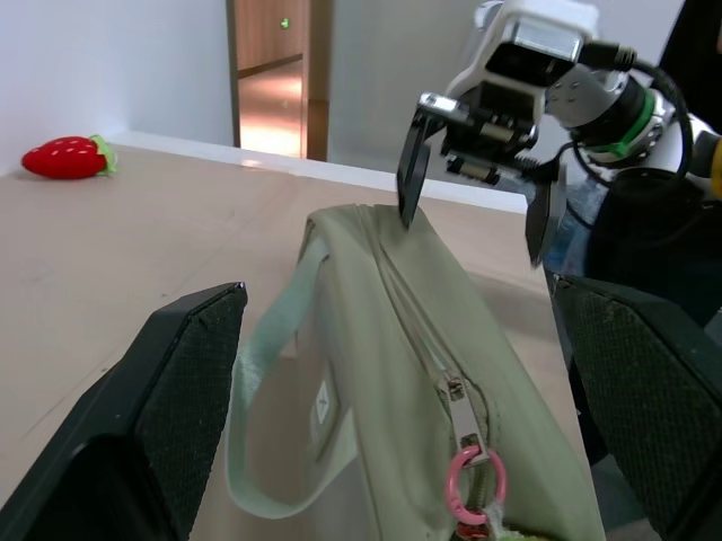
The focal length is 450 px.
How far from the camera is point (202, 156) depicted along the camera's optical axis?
2.591 ft

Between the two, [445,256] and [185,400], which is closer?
[185,400]

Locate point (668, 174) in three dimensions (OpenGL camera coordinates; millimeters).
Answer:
(239, 76, -347)

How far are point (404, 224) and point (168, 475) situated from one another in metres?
0.237

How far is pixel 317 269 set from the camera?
25.8 centimetres

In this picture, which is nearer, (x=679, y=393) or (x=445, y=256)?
(x=679, y=393)

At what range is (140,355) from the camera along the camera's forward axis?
0.219 feet

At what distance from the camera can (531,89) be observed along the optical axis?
262mm

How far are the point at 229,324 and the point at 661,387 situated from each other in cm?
7.7

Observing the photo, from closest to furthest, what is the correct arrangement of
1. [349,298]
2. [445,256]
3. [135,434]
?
[135,434]
[349,298]
[445,256]

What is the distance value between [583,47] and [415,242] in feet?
0.457

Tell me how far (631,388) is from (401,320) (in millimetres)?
148

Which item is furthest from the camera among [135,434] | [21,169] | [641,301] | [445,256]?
[21,169]

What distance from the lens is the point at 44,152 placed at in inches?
24.59

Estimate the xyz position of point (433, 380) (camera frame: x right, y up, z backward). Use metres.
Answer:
(0.029, -0.046, -0.185)

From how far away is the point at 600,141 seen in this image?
0.342 metres

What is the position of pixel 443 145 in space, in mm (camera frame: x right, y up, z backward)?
(56, 87, -310)

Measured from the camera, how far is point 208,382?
77 millimetres

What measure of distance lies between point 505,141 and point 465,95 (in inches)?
1.61

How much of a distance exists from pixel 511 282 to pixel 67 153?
63.3 cm

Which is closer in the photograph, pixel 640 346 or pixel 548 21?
pixel 640 346

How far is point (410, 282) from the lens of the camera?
0.250 metres

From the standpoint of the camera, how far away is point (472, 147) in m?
0.303
